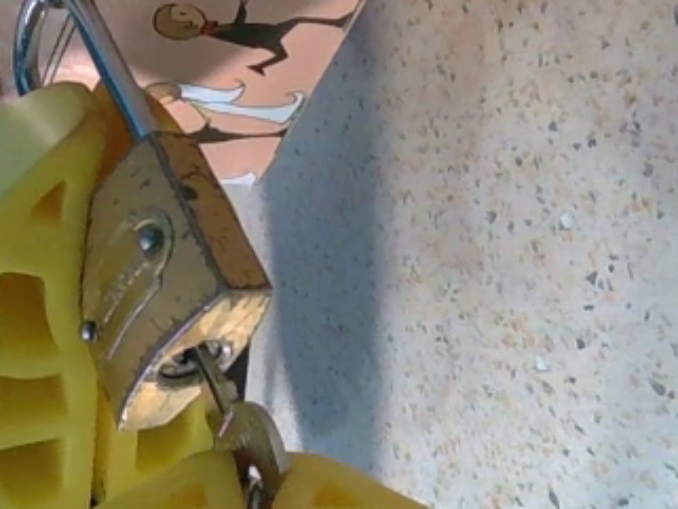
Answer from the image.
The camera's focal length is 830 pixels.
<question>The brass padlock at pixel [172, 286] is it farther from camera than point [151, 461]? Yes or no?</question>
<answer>no</answer>
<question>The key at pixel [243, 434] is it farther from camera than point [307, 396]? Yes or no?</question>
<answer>no</answer>
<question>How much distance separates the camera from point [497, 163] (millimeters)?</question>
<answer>209 millimeters</answer>
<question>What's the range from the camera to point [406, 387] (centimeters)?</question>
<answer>29.3 centimeters</answer>
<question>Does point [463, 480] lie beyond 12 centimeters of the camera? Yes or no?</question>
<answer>yes</answer>
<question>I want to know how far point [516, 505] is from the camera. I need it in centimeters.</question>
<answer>23.8 centimeters</answer>
